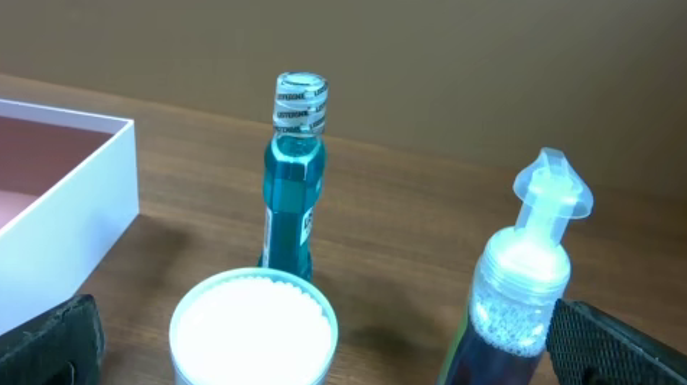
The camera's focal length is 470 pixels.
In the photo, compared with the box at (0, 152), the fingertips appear lower.
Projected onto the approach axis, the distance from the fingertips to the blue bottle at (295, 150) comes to 0.177 metres.
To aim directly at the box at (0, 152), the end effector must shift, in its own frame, down.
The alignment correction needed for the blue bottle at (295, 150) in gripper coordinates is 0.026 metres left and 0.044 metres down.
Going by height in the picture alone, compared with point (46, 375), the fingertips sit higher.
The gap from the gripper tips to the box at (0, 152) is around 0.422 metres.
